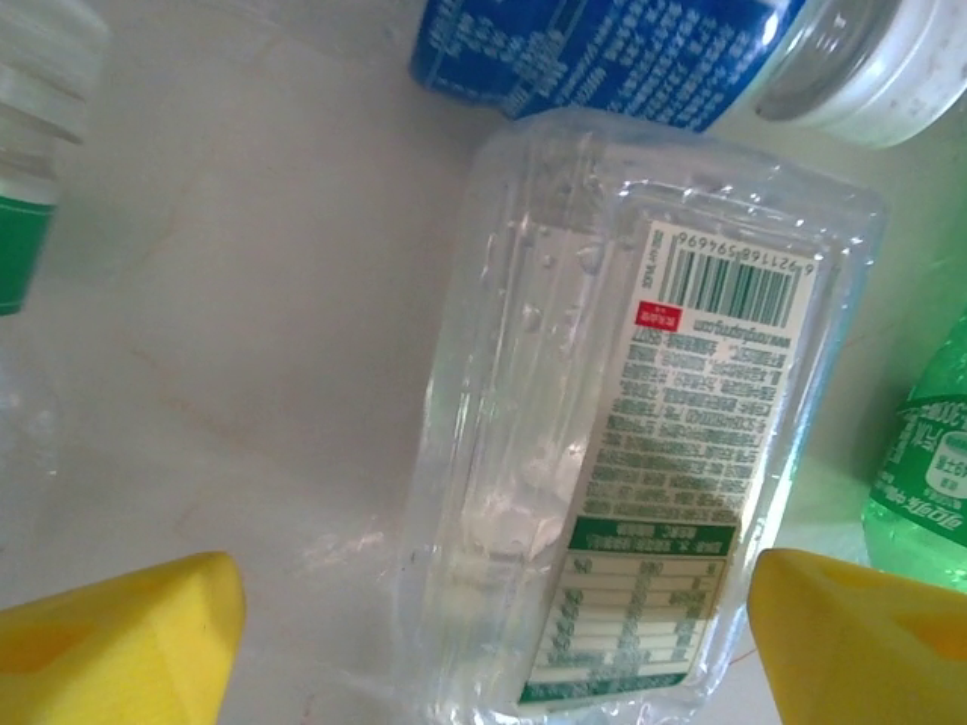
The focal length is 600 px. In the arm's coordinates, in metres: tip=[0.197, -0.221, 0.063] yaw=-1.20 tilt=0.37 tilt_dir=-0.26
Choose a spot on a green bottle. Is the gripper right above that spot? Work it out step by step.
Green bottle: pixel (914, 527)
Where the gripper would land: (494, 582)
Gap right in the image ≈ 0.102 m
Gap up in the image ≈ -0.010 m, after correcting for the viewing angle (in raw pixels, the point is above the landing spot)
Image right, in the arm's axes = (cos(yaw), sin(yaw)) = (cos(-1.20), sin(-1.20)) = (0.362, -0.932)
Image up, in the arm's axes = (-sin(yaw), cos(yaw)) = (0.932, 0.362)
Move = gap right * image right + gap up * image up = 0.102 * (0.362, -0.932) + (-0.010) * (0.932, 0.362) = (0.028, -0.099) m
Target = tip + move = (0.197, -0.221) + (0.028, -0.099) = (0.225, -0.320) m
Distance to move = sqrt(0.028^2 + (-0.099)^2) = 0.103 m
Lined up (within 0.02 m)? 0.103 >= 0.02, so no
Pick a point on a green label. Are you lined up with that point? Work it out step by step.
Green label: pixel (922, 482)
Where the gripper would land: (494, 582)
Gap right in the image ≈ 0.104 m
Gap up in the image ≈ 0.000 m
Image right, in the arm's axes = (cos(yaw), sin(yaw)) = (cos(-1.20), sin(-1.20)) = (0.362, -0.932)
Image up, in the arm's axes = (-sin(yaw), cos(yaw)) = (0.932, 0.362)
Move = gap right * image right + gap up * image up = 0.104 * (0.362, -0.932) + 0.000 * (0.932, 0.362) = (0.038, -0.097) m
Target = tip + move = (0.197, -0.221) + (0.038, -0.097) = (0.235, -0.318) m
Distance to move = sqrt(0.038^2 + (-0.097)^2) = 0.104 m
Lined up (within 0.02 m)? 0.104 >= 0.02, so no
